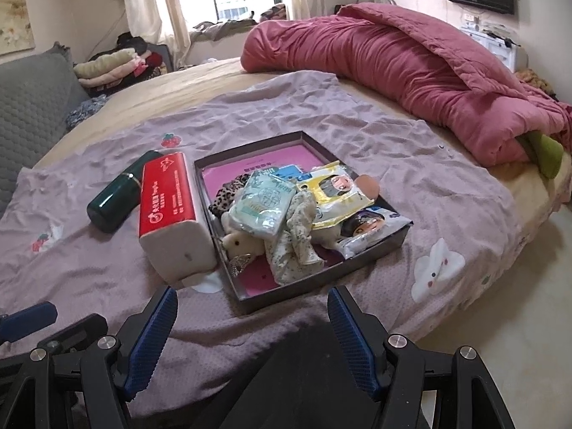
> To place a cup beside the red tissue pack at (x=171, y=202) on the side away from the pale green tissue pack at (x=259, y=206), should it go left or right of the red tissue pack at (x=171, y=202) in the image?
Left.
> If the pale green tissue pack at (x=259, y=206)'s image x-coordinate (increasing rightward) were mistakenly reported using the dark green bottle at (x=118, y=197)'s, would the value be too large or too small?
Too small.
